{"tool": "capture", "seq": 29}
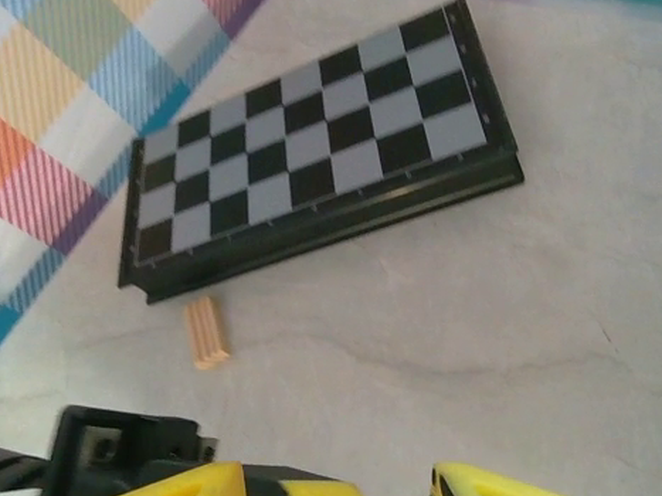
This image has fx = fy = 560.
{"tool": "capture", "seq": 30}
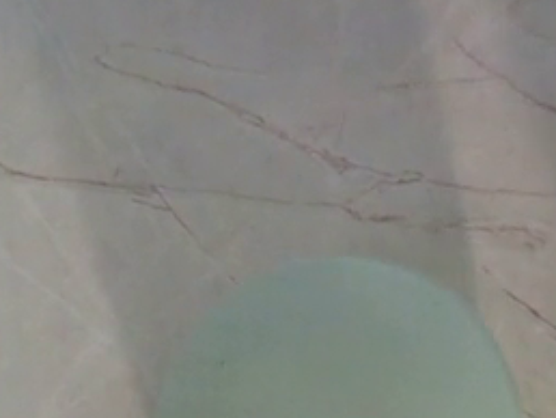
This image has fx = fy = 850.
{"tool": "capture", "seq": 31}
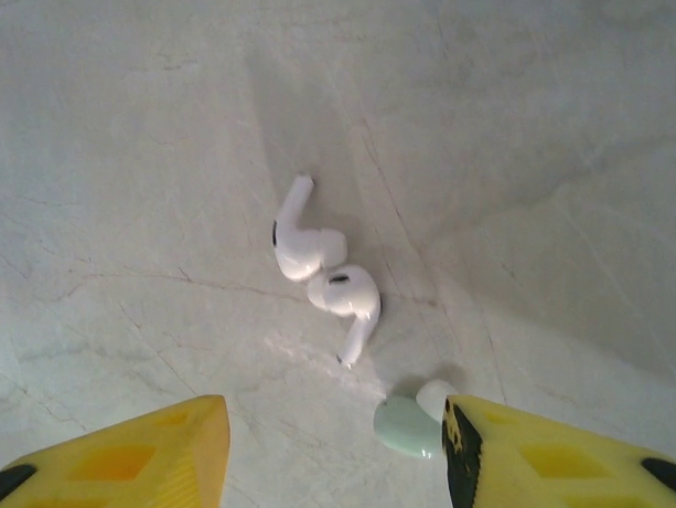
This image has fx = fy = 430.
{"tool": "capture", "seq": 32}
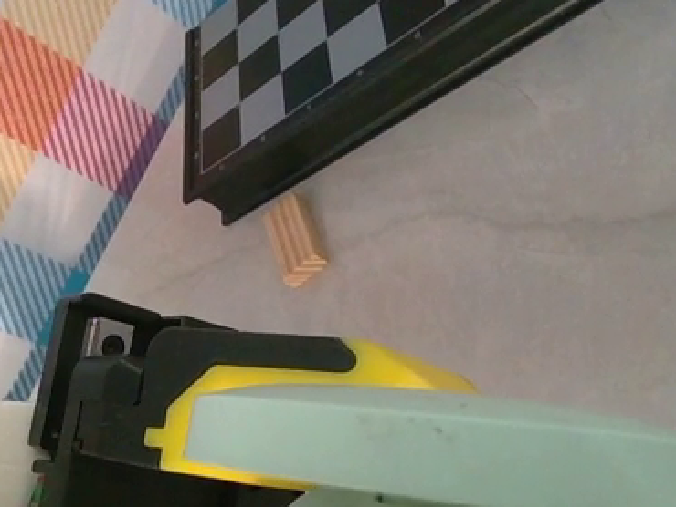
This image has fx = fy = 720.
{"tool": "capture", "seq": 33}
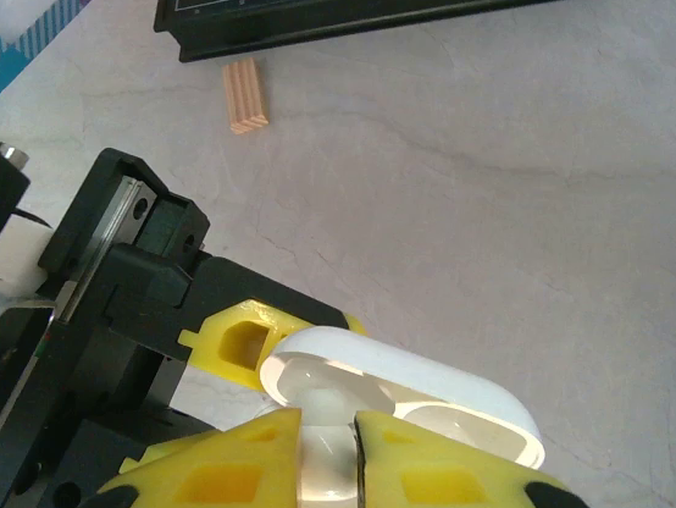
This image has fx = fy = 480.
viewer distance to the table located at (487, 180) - 328 millimeters.
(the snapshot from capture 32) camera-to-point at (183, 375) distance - 123 millimeters.
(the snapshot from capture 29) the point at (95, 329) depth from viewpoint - 544 millimeters.
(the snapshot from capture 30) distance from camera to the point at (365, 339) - 90 millimeters.
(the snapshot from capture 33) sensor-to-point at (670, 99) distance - 314 millimeters.
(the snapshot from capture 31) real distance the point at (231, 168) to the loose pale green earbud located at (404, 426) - 104 millimeters.
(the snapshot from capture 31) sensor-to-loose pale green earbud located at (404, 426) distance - 133 millimeters.
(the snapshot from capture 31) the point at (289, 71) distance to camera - 138 millimeters.
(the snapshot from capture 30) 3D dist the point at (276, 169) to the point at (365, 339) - 34 millimeters.
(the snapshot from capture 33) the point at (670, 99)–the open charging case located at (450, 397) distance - 319 millimeters.
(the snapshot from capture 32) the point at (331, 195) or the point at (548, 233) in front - The point at (548, 233).
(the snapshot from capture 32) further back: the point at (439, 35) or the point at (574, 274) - The point at (439, 35).
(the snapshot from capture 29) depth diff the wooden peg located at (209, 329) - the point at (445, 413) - 98 millimeters.
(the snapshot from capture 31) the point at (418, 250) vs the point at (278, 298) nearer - The point at (418, 250).
